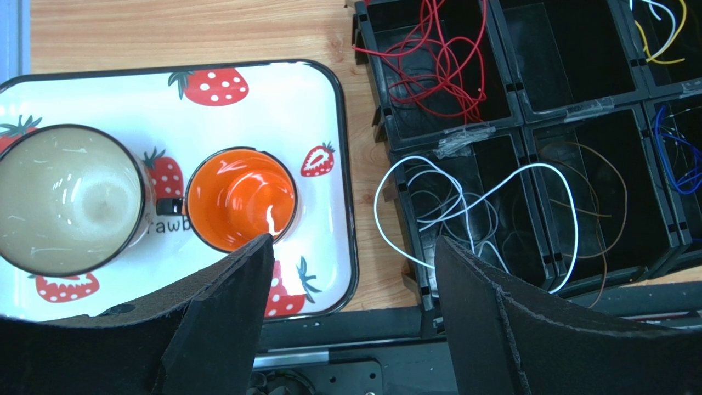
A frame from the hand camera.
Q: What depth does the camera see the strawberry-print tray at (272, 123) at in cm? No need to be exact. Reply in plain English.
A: Depth: 38 centimeters.
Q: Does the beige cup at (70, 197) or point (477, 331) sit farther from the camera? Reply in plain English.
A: The beige cup at (70, 197), by depth.
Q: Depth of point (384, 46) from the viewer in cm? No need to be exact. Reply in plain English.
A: That's 39 centimeters.
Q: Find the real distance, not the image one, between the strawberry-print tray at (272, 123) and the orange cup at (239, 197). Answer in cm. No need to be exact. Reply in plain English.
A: 9 centimeters
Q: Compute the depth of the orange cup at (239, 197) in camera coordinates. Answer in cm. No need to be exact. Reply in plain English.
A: 36 centimeters.
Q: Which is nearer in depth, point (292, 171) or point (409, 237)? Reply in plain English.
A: Looks like point (409, 237).
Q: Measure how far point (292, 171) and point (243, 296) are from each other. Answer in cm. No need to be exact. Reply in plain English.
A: Just about 28 centimeters.
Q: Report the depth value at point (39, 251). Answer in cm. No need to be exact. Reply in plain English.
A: It's roughly 30 centimeters from the lens.
